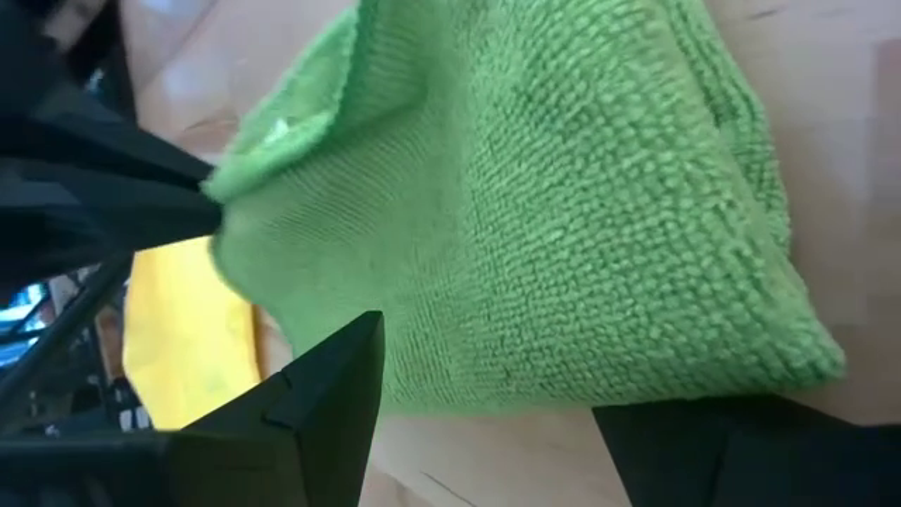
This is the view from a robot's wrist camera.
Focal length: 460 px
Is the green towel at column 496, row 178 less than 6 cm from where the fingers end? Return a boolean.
True
